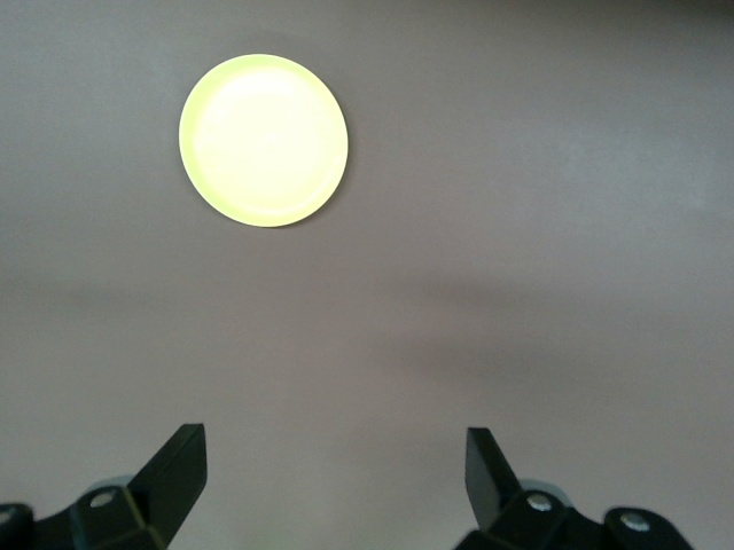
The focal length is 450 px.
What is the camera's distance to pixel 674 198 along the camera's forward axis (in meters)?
0.556

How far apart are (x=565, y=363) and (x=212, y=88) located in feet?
1.820

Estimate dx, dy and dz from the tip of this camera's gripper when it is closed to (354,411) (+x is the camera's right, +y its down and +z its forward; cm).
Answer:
(-0.9, 12.1, 42.9)

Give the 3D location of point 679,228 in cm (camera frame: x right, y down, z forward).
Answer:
(39.8, -6.2, 56.5)

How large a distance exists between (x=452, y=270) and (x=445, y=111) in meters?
0.190

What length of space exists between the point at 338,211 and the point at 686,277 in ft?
1.522

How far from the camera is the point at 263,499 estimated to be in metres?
0.614

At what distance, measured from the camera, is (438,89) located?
1.668 ft

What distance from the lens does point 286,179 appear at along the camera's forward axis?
51.5cm

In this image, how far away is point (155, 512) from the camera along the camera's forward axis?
4.54 inches

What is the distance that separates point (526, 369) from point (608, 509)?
26.9 centimetres

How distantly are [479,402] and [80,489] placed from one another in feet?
1.809

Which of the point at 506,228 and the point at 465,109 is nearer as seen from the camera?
the point at 465,109

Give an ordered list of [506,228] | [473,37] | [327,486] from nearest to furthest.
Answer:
1. [473,37]
2. [506,228]
3. [327,486]

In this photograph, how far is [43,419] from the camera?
0.566 meters

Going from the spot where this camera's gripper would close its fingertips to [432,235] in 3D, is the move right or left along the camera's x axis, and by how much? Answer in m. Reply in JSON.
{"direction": "right", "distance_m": 0.088}

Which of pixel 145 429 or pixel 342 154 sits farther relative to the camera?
pixel 145 429

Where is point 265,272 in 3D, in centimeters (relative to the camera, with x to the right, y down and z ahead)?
(-12.8, -0.6, 54.3)

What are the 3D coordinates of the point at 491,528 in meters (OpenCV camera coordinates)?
(0.026, 0.055, 0.095)

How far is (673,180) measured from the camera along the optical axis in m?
0.550

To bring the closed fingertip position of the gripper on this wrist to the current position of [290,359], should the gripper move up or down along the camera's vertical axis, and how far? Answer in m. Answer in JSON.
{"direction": "down", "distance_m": 0.046}

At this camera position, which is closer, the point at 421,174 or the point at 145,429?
the point at 421,174

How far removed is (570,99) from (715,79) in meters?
0.177

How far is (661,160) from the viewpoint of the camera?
0.544 metres

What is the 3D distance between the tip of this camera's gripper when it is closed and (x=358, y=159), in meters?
0.407

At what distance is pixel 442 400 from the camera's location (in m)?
0.597

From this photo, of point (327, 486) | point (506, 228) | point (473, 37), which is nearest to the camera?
point (473, 37)
